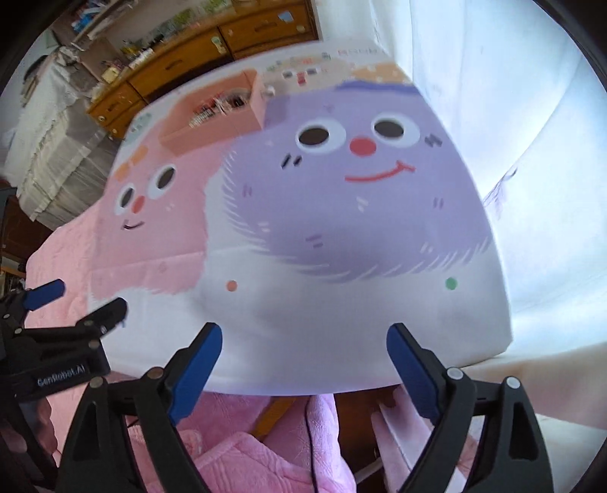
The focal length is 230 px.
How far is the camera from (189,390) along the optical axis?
69 mm

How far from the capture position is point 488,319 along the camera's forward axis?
0.179 m

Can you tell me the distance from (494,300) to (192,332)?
0.339m

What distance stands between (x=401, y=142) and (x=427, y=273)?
168 mm

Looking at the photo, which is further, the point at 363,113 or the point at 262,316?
the point at 363,113

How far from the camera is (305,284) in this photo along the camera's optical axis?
22.8cm

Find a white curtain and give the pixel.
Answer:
(512,114)

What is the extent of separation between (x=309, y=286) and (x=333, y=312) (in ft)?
0.114

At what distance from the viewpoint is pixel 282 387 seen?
0.682ft

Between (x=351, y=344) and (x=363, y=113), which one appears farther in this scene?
(x=363, y=113)

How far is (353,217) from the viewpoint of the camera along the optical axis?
0.234 metres

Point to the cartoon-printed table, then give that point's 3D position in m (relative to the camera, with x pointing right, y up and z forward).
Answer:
(323, 322), at (0.018, -0.059, 0.216)

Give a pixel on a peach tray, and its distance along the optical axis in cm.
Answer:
(213,133), 28.7 cm

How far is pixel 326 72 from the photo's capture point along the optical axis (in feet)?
1.019

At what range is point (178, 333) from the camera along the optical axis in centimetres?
24.4

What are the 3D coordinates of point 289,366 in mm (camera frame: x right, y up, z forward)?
(-15, -104, 212)

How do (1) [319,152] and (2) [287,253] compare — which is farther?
(1) [319,152]

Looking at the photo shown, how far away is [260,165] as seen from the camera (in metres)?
0.276

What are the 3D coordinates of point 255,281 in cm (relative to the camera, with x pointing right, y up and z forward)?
(-5.1, -2.2, 23.9)

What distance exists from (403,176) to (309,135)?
0.434 ft

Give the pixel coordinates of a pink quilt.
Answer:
[247,455]
